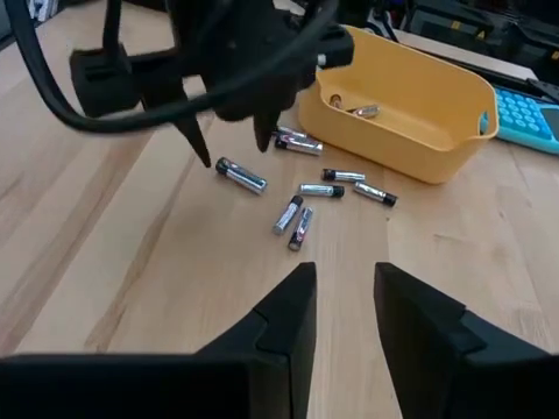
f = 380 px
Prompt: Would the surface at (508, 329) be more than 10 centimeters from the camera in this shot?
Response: Yep.

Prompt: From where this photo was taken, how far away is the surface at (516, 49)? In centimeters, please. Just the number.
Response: 197.9

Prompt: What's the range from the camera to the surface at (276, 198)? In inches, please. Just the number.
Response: 13.6

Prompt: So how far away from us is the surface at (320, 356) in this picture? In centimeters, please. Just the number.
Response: 25.3

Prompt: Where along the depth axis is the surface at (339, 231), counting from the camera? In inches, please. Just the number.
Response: 13.1

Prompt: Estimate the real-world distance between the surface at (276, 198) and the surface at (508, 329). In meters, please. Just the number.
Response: 0.225

